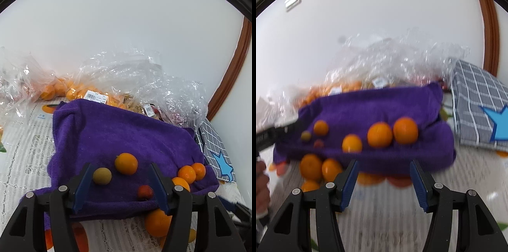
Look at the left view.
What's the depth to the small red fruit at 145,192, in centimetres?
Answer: 13.8 cm.
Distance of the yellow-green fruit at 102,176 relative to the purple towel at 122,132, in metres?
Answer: 0.133 m.
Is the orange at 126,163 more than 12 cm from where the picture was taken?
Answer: Yes.
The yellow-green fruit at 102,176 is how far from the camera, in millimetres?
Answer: 135 mm.
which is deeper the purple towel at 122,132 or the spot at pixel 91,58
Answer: The spot at pixel 91,58.
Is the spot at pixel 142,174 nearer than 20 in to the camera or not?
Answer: Yes.
